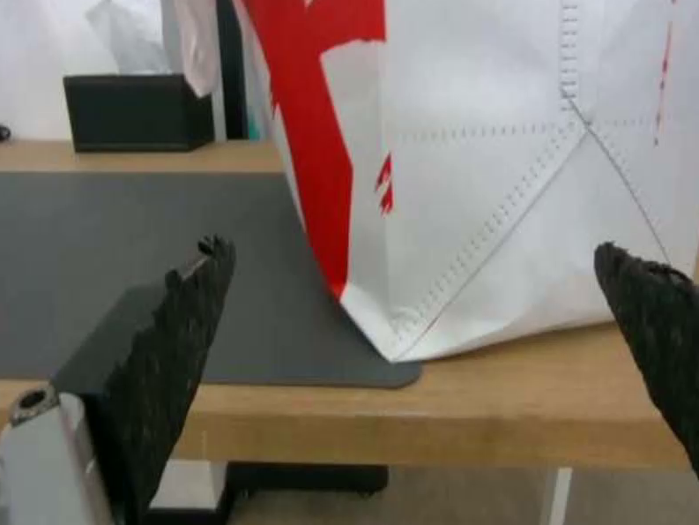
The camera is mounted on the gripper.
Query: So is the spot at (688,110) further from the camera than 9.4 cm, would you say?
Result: Yes
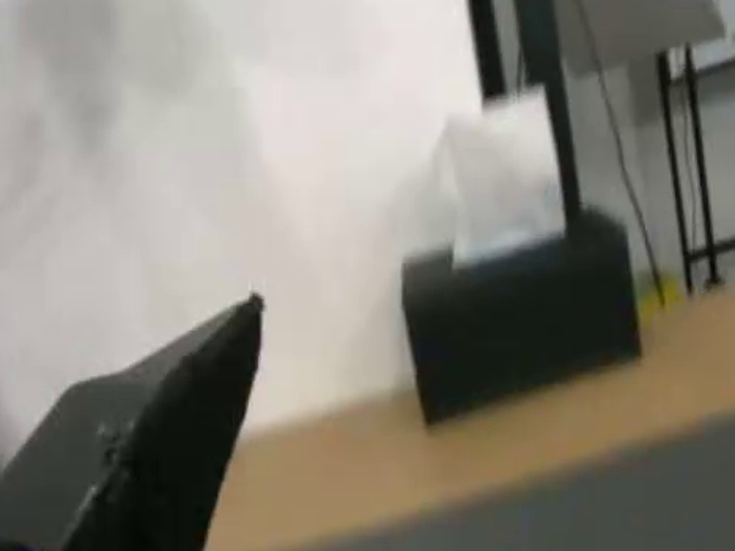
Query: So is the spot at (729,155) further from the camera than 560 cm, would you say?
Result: No
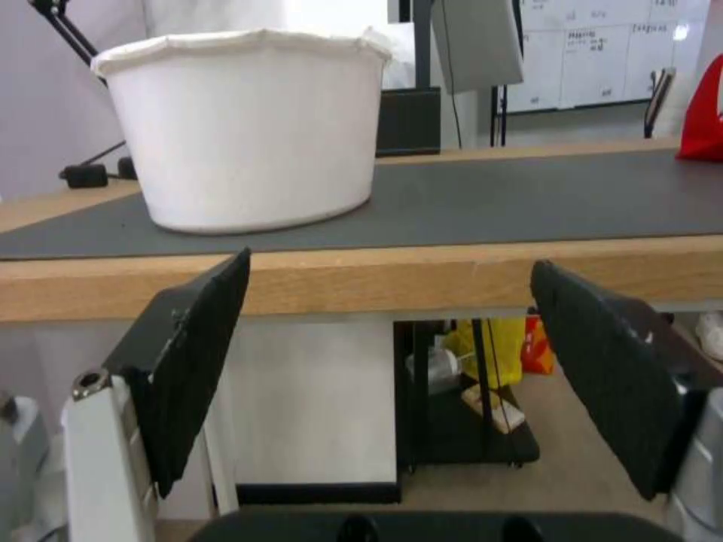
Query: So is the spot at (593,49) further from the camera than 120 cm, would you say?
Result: Yes
